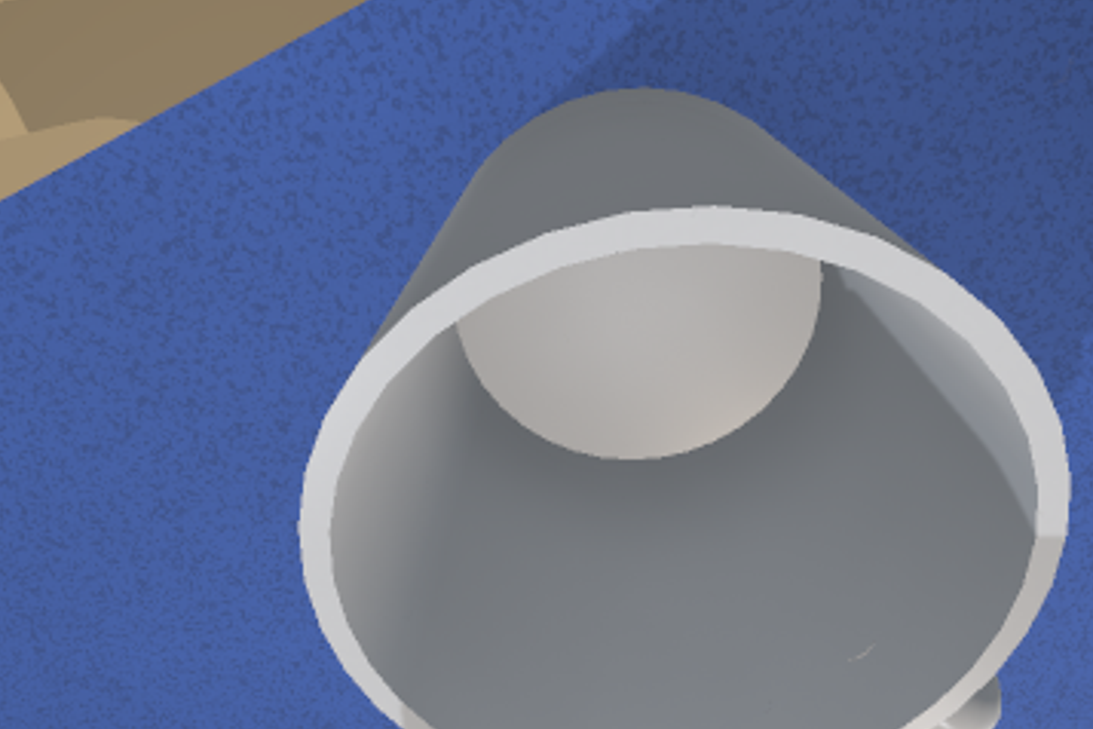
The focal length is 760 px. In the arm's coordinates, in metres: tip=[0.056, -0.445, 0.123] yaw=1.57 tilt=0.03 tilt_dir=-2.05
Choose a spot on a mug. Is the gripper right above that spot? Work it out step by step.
Mug: pixel (681, 476)
Where the gripper would land: (569, 517)
Gap right in the picture: about 0.023 m
Gap up in the picture: about 0.021 m
Picture right, in the arm's axes = (cos(yaw), sin(yaw)) = (cos(1.57), sin(1.57)) = (0.001, 1.000)
Picture up, in the arm's axes = (-sin(yaw), cos(yaw)) = (-1.000, 0.001)
Move = gap right * picture right + gap up * picture up = 0.023 * (0.001, 1.000) + 0.021 * (-1.000, 0.001) = (-0.021, 0.023) m
New position = tip + move = (0.056, -0.445) + (-0.021, 0.023) = (0.035, -0.422) m
Distance to move = sqrt((-0.021)^2 + 0.023^2) = 0.031 m
Lined up (within 0.02 m)? 0.031 >= 0.02, so no
